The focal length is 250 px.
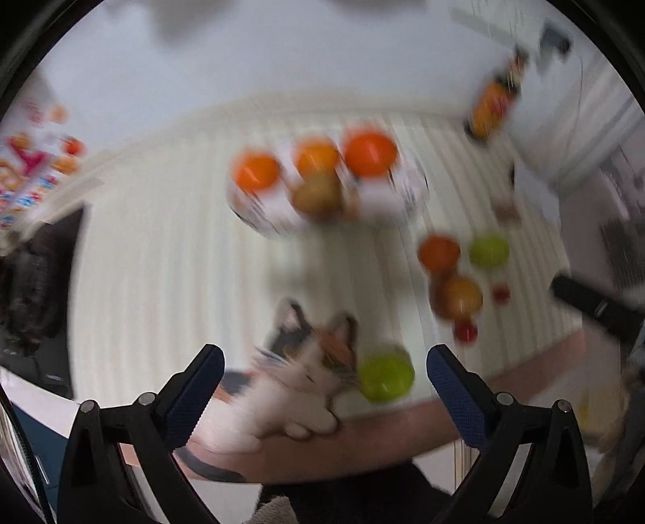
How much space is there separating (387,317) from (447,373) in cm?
20.5

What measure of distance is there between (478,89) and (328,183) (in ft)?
1.357

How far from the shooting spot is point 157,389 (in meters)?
0.246

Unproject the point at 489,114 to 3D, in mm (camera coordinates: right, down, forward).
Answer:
(317, -305, 322)

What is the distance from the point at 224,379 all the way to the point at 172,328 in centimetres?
9.6

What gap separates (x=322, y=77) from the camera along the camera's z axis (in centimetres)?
31.4

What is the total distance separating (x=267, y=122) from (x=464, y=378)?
459 mm

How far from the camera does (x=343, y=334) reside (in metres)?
0.281

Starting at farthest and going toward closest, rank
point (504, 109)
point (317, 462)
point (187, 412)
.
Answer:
point (504, 109) → point (317, 462) → point (187, 412)

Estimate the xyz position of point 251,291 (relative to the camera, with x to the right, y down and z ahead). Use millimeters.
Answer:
(-88, 21, 291)

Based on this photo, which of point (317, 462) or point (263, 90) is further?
point (263, 90)

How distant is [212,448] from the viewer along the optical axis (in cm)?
22.8

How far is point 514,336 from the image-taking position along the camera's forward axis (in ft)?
0.934

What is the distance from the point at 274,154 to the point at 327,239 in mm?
155

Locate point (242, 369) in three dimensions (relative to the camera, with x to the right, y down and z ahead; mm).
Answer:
(-95, 111, 264)

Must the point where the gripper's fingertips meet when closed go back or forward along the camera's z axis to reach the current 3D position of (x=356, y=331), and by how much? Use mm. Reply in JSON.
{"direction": "forward", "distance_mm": 152}

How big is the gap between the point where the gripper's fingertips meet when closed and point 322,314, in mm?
157

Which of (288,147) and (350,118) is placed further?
(350,118)

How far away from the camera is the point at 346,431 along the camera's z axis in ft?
0.807

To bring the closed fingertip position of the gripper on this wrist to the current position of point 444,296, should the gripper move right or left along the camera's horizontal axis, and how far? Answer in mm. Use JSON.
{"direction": "right", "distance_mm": 135}

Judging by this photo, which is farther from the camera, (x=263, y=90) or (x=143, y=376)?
(x=263, y=90)

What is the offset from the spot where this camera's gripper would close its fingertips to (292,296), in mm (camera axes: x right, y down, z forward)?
(-38, -8, 161)

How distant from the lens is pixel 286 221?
31.0 cm

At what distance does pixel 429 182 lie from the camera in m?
0.353

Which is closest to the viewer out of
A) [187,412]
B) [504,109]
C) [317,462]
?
[187,412]

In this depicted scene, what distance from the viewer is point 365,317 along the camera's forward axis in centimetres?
28.8

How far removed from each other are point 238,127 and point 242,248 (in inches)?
9.66
